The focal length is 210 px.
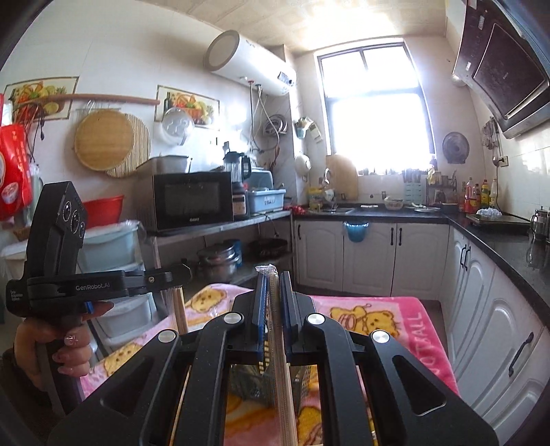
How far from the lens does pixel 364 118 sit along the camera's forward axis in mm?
1867

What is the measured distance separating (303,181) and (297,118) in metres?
0.68

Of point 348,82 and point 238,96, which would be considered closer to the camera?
point 238,96

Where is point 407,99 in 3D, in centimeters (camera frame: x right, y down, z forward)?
(138.6, -130.4, 154.5)

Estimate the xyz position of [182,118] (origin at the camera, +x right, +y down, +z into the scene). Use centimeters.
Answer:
(-60.2, -71.2, 118.0)

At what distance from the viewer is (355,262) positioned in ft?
4.98

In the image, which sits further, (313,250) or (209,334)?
(313,250)

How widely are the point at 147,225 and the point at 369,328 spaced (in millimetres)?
1013

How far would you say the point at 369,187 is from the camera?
1895mm

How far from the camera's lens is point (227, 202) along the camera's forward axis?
1028mm

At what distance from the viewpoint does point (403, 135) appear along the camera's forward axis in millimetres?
1662

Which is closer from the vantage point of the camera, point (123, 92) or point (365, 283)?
point (123, 92)

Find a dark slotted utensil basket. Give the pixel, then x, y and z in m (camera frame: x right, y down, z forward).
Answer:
[303,381], at (0.044, 0.229, 0.247)

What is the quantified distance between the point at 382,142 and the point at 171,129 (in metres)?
1.89

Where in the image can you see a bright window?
[375, 103]

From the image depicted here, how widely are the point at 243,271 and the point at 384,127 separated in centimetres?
191.3

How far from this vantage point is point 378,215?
1.37 metres

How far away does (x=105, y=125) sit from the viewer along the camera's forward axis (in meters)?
0.79

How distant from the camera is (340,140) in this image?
206.5 centimetres
